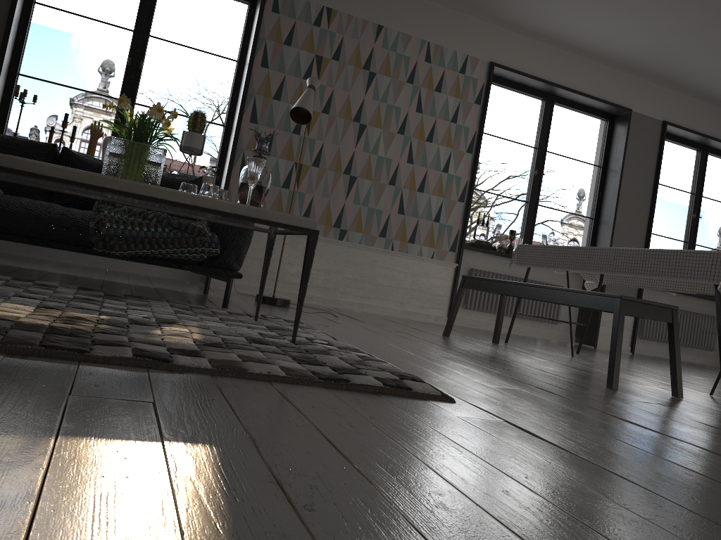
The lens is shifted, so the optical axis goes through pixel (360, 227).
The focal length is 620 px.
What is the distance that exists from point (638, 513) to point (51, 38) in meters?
37.2

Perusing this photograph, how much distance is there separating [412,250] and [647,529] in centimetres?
484

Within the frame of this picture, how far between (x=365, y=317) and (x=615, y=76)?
4.01 metres

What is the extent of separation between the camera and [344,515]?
847 millimetres

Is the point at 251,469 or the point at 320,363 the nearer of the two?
the point at 251,469

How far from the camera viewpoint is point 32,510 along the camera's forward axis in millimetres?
701

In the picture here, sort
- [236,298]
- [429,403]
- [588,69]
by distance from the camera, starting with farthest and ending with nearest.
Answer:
1. [588,69]
2. [236,298]
3. [429,403]

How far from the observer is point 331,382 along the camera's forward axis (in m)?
1.76

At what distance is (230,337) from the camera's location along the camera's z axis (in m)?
2.25

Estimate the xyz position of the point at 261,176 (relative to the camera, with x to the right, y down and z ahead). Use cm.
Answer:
(-45, -24, 286)

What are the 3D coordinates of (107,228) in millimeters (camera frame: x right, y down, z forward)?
(-1321, 4, 3252)

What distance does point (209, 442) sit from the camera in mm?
1056

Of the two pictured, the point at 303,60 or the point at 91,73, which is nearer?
the point at 303,60

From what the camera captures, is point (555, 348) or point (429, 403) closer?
point (429, 403)

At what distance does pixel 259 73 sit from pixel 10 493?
16.1 feet

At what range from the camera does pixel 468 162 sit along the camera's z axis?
6.07m

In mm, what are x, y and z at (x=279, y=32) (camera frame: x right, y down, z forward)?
(-705, -1690, 5397)

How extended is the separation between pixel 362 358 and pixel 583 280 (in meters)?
5.26

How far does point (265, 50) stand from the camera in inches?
211

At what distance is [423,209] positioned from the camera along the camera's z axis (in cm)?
589

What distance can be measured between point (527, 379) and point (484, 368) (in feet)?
0.70

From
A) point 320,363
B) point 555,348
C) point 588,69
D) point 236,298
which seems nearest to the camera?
point 320,363

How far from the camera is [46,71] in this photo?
3253cm
